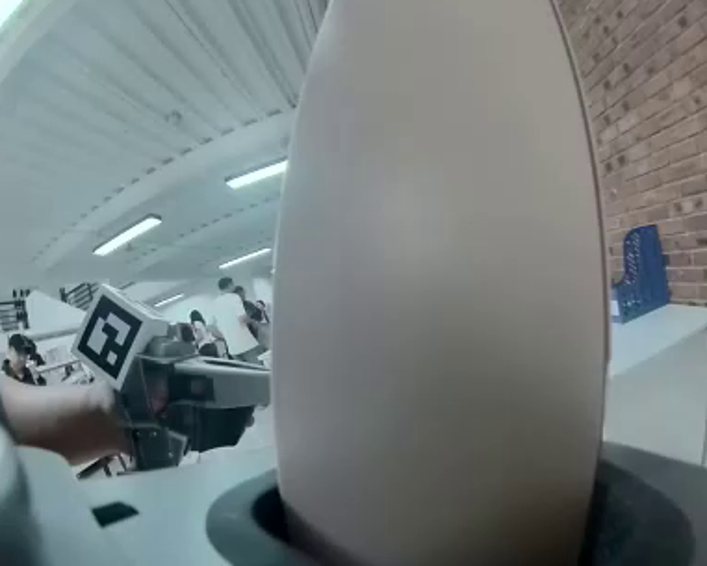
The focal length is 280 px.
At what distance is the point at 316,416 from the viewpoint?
0.067 meters

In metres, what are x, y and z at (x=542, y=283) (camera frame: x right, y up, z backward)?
(0.040, 0.000, -0.051)

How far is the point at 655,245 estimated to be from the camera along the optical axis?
2.001 ft

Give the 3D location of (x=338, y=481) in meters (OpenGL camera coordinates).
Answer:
(-0.006, -0.049, -0.062)

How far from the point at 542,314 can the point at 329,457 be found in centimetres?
6.2

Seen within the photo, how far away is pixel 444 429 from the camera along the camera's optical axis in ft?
0.182

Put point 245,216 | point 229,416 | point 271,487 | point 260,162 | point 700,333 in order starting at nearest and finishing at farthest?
point 271,487
point 229,416
point 700,333
point 260,162
point 245,216

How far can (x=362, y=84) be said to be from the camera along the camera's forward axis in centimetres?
6.8

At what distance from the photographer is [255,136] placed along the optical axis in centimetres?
264.5

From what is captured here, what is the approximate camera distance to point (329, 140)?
0.069 meters

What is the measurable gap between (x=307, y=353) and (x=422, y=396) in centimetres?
2.9

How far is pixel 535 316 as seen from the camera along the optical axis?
5.2 centimetres

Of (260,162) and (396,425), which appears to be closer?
(396,425)

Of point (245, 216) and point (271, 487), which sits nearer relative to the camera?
point (271, 487)

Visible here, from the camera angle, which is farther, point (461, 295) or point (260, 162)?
point (260, 162)

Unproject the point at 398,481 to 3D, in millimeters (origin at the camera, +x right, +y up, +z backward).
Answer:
(8, -47, -58)

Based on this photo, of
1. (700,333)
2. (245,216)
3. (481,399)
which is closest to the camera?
(481,399)

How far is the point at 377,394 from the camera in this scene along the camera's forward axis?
0.200ft

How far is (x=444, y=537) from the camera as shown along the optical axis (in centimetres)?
5.2

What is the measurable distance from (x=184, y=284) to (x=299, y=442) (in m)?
5.348

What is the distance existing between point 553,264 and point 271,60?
2.505 m

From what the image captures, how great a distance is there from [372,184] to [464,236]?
25 mm

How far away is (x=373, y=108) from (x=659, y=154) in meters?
1.118
